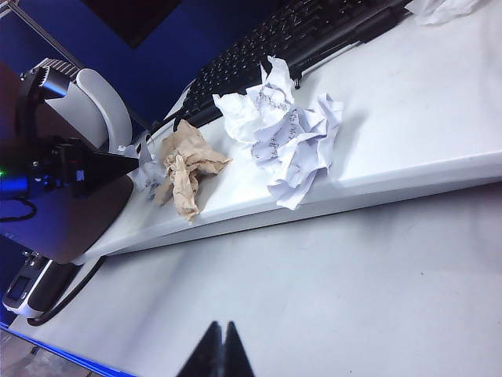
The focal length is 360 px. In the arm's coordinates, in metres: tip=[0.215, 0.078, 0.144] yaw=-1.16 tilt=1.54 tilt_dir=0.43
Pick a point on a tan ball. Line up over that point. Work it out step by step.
Tan ball: at (187, 170)
Spot straight below the gripper: below the image
Error right in the image ≈ -0.110 m
Error up in the image ≈ 0.243 m
Image right, in the arm's axes = (cos(yaw), sin(yaw)) = (cos(-1.16), sin(-1.16)) = (0.399, -0.917)
Image up, in the arm's axes = (-sin(yaw), cos(yaw)) = (0.917, 0.399)
Move = error right · image right + error up · image up = -0.110 · (0.399, -0.917) + 0.243 · (0.917, 0.399) = (0.179, 0.198) m
New position = tip + move = (0.215, 0.078) + (0.179, 0.198) = (0.394, 0.276) m
Length of the move = √(0.179² + 0.198²) = 0.267 m
Lined up before the move (within 0.02 m)? 0.267 ≥ 0.02, so no
